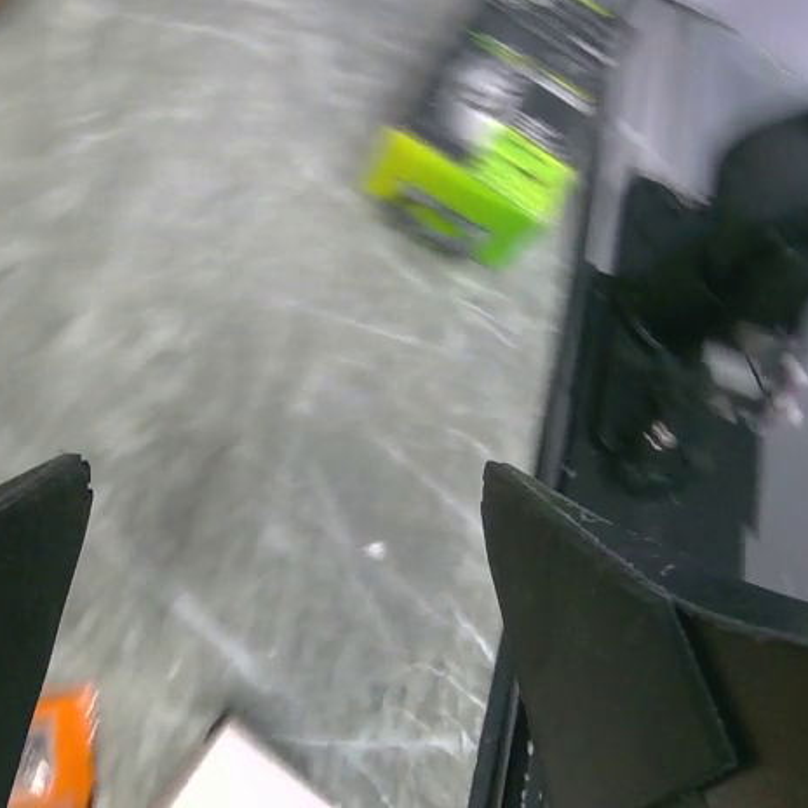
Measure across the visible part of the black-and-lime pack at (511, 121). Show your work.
Real size: about 9.9 cm
Edge pixels: (432, 69), (581, 168)
Apparent size = sqrt((581 - 432)^2 + (168 - 69)^2) = 179 px
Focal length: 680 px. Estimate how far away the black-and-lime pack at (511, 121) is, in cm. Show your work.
Depth = focal length * real size / apparent size = 680 * 9.9 / 179 = 37.6 cm
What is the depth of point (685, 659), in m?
0.067
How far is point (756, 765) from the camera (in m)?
0.060
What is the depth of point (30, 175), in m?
0.353
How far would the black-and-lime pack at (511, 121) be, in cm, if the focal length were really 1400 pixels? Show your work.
Depth = focal length * real size / apparent size = 1400 * 9.9 / 179 = 77.4 cm
